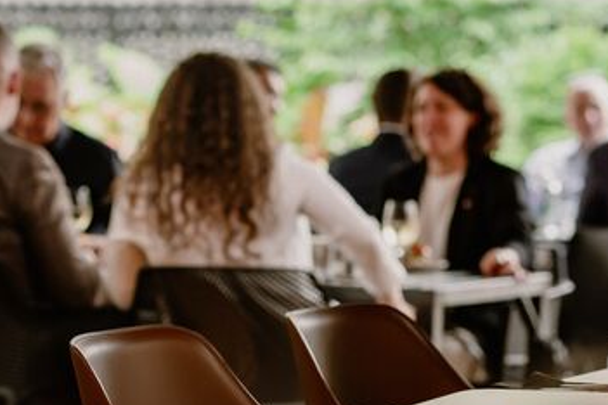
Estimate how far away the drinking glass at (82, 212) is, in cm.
734.3
